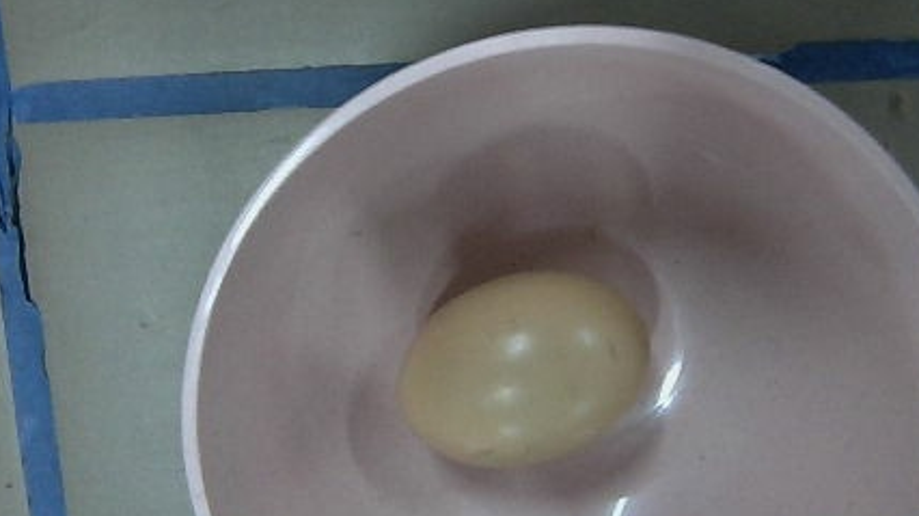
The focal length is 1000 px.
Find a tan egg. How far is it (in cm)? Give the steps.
Position in the image: (525, 368)
Endpoints: (404, 369), (646, 369)
Size in pixels = 646 − 404 = 242 px
Physical size ≈ 5.5 cm
Distance from the camera = focal length × physical size ÷ size in pixels = 1000 × 5.5 ÷ 242 = 22.7 cm
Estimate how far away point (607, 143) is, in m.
0.23
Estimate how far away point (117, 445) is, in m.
0.26
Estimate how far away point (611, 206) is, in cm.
24.0
